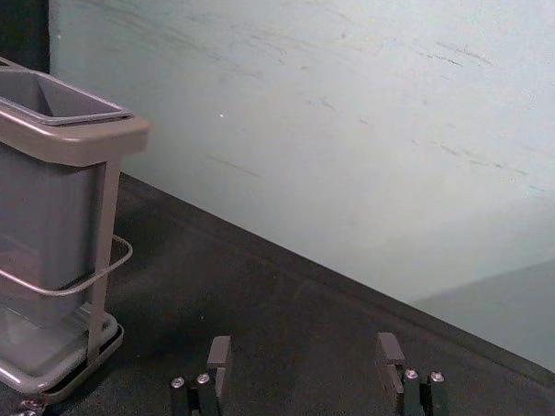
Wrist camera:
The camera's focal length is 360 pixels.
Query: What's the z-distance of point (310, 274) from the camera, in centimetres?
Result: roughly 38.2 centimetres
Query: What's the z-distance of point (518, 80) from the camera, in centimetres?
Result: roughly 54.9 centimetres
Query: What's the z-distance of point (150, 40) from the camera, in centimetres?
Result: roughly 72.4 centimetres
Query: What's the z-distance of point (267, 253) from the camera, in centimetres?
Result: roughly 38.7 centimetres
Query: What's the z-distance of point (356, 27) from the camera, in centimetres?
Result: roughly 59.3 centimetres
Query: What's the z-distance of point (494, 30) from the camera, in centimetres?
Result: roughly 53.6 centimetres
